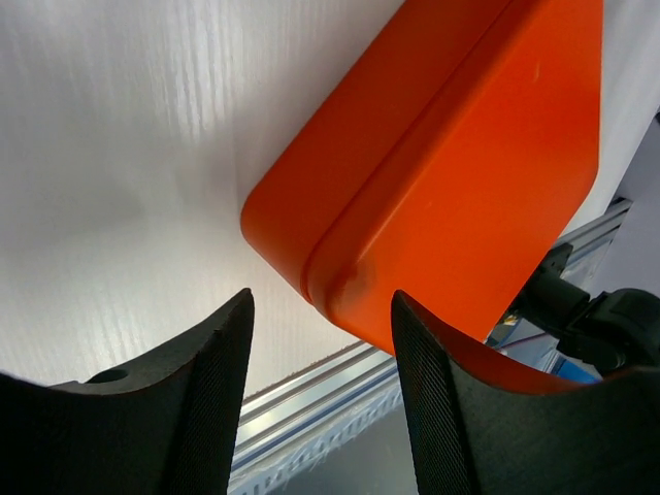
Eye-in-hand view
How far off is the point at (526, 170) from whoever took this picture (centimeters)? Answer in a sentence.
Answer:
The point at (526, 170) sits about 19.9 cm away.
10 cm — is the point at (444, 362) closer than that to the camera? Return a boolean.
Answer:
True
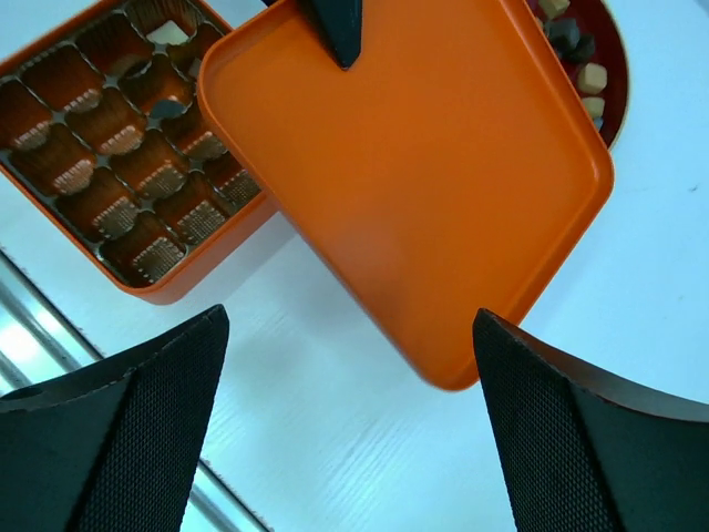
How far off is the point at (440, 400) from whoever took this picture (centimeters)? Answer in a sentence.
Answer:
The point at (440, 400) sits about 34.7 cm away.
20 cm — is the point at (647, 294) closer than that to the camera? Return a boolean.
Answer:
False
